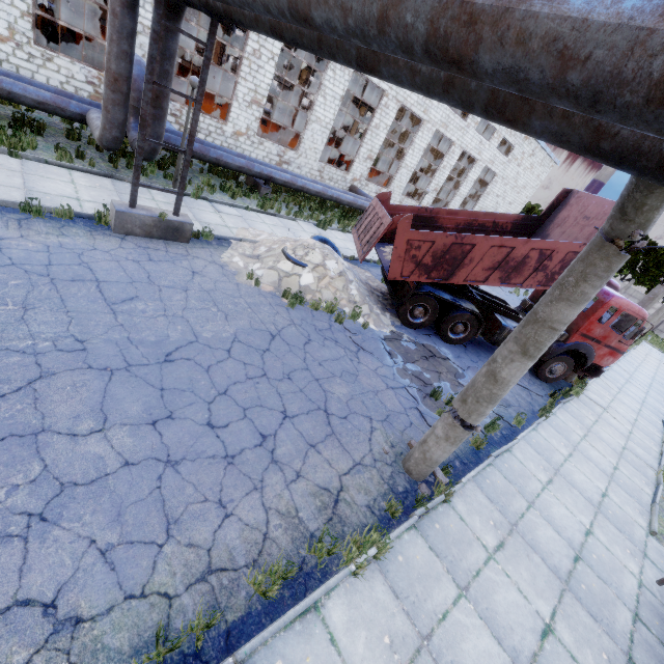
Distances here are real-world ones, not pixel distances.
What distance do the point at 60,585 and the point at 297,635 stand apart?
2295 millimetres

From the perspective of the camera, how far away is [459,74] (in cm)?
219

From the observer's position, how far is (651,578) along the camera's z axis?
6449 mm

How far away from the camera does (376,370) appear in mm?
8062

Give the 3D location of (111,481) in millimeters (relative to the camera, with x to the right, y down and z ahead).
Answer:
(-2525, 1717, 3803)

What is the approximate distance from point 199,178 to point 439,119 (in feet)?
63.6

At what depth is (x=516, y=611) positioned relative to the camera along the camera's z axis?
4.69m

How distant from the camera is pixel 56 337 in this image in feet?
16.3

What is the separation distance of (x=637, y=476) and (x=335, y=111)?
71.2 ft

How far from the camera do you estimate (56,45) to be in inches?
641

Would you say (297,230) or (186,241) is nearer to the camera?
(186,241)

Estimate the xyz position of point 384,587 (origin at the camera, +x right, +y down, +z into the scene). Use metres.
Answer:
(0.66, 3.22, 4.18)

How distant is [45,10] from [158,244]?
23.4 meters

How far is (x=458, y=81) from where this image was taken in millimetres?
2916

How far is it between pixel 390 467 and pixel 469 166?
33.1 metres

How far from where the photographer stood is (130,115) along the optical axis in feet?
34.5

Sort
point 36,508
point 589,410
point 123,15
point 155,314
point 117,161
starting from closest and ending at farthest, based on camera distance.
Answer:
point 36,508
point 155,314
point 123,15
point 117,161
point 589,410

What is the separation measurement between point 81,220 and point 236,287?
148 inches

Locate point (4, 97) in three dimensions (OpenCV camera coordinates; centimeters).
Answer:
(-924, -664, 938)

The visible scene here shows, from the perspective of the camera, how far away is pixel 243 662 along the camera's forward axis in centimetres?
311

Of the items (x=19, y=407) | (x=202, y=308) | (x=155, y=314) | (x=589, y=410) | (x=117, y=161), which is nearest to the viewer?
(x=19, y=407)

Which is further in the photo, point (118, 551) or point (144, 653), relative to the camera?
point (118, 551)
